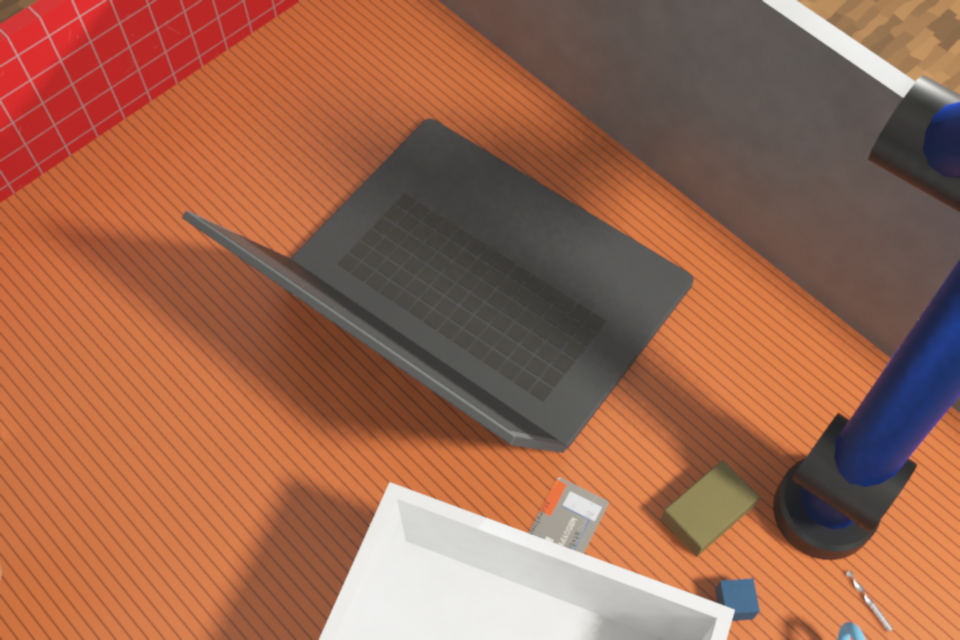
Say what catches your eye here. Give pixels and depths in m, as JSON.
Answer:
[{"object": "card", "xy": [569, 516], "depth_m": 1.084}]

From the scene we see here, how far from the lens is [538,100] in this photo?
1.321 metres

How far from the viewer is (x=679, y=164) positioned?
1.226 m

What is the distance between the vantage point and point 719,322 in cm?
118.2

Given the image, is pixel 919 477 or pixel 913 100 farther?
pixel 919 477

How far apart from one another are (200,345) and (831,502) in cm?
62.8

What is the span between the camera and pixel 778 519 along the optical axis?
106.7 cm

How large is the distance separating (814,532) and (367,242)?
0.531m

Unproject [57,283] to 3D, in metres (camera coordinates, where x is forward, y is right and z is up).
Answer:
(1.210, -0.443, 0.038)

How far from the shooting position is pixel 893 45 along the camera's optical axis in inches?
98.45

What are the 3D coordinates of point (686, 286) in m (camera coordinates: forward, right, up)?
(1.188, 0.213, 0.035)

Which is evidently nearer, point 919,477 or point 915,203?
point 915,203

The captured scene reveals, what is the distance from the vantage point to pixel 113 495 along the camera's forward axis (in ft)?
3.603

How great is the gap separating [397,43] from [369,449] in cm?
51.4

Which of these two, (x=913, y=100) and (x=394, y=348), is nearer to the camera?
(x=913, y=100)

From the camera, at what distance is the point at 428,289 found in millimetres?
1188

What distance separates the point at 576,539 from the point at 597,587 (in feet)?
0.347

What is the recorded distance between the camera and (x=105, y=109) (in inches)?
50.43
